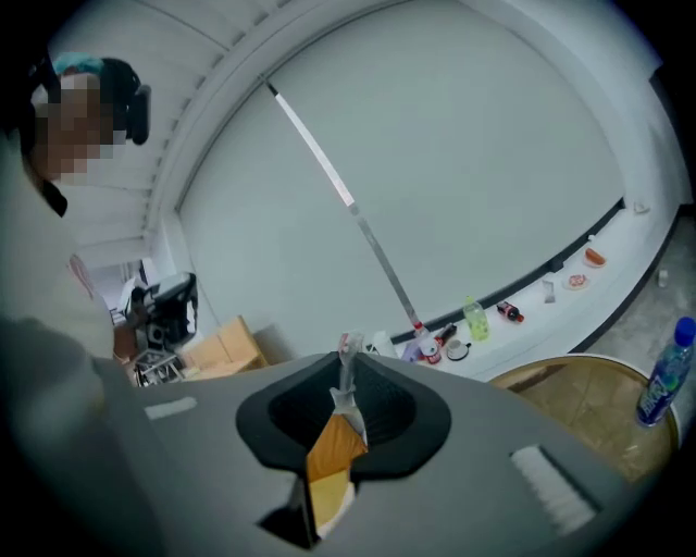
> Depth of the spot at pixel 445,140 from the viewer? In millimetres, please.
534 mm.
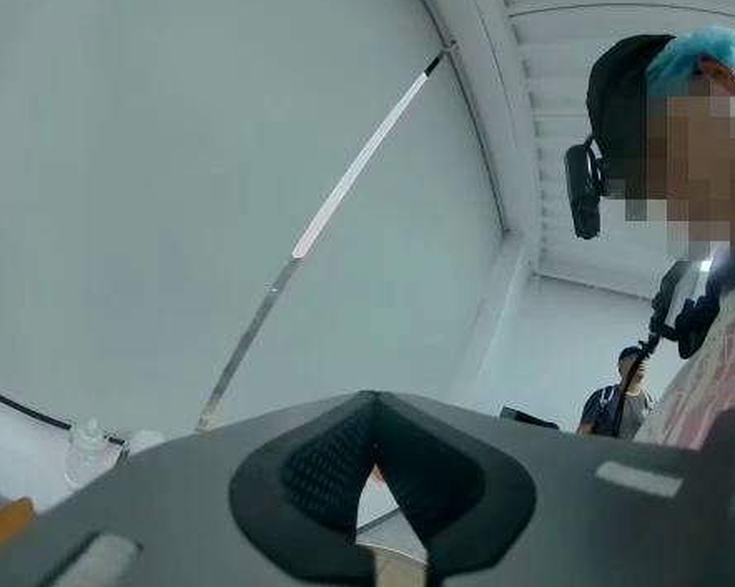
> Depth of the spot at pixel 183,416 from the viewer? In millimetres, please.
564 mm.
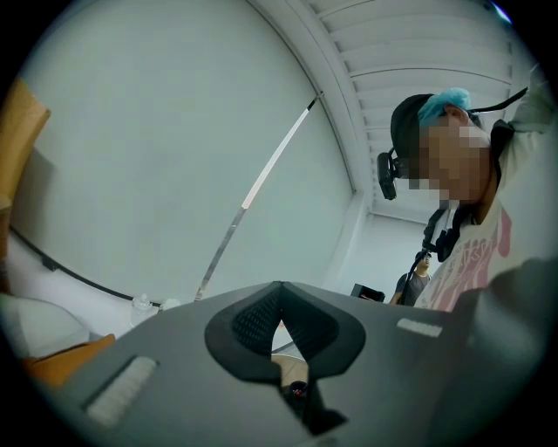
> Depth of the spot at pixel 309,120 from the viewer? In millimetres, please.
993 mm.
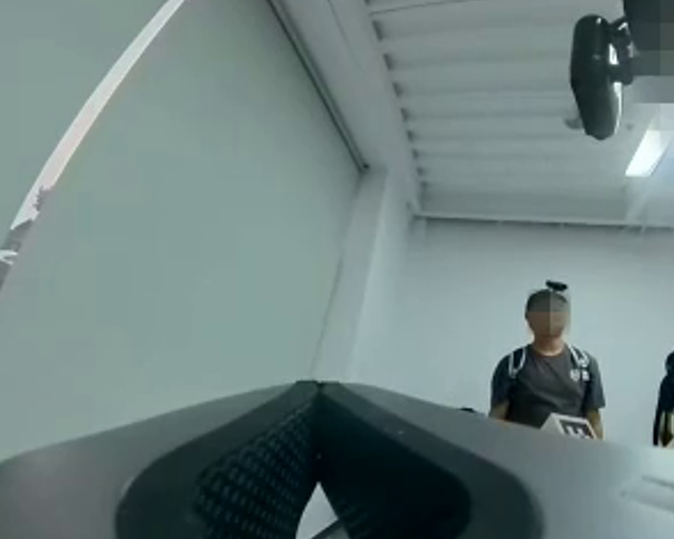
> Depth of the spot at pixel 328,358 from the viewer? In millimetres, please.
2090 mm.
